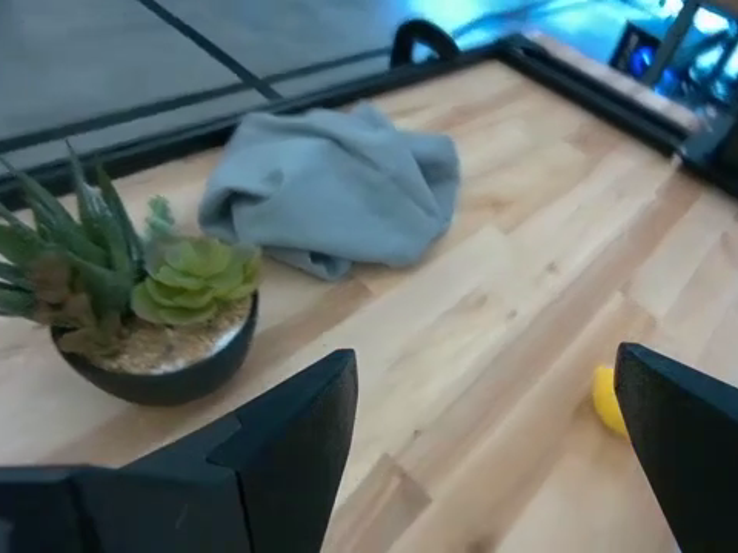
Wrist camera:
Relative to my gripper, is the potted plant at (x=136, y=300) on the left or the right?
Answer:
left
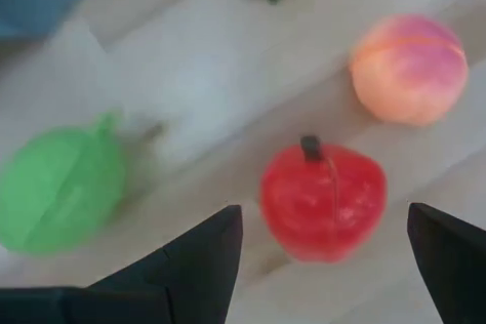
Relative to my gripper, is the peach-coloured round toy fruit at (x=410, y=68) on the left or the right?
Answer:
right
